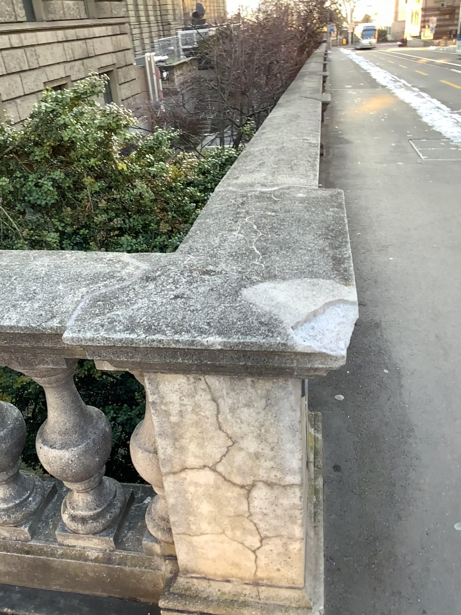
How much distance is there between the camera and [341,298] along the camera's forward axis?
986 millimetres

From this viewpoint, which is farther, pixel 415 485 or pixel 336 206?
pixel 415 485

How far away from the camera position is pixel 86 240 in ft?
8.95

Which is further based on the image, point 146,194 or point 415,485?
point 146,194

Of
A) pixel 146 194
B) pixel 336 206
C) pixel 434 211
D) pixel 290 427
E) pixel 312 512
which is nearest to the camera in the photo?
pixel 290 427

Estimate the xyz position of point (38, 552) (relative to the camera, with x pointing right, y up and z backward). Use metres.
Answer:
(-0.59, -0.77, -1.56)

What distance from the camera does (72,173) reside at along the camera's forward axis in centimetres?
270

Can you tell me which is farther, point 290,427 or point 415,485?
point 415,485

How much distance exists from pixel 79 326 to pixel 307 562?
969mm

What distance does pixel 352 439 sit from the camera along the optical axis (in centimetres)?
212

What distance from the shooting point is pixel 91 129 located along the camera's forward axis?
2434 millimetres

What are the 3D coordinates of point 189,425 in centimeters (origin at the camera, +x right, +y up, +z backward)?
(-9, -28, -116)

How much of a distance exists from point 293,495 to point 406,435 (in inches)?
42.9

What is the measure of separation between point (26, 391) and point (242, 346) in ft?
6.35

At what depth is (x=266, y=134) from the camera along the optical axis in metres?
2.61

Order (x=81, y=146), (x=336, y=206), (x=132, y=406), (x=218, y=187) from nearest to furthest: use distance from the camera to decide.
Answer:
(x=336, y=206) → (x=218, y=187) → (x=132, y=406) → (x=81, y=146)

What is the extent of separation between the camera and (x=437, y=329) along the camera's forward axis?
286cm

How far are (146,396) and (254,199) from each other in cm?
69

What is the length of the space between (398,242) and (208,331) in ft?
11.5

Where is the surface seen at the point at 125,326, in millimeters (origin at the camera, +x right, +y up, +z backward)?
(-193, -48, -938)

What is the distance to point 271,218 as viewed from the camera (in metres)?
1.37

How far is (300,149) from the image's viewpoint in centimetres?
219

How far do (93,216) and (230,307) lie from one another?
6.45 ft
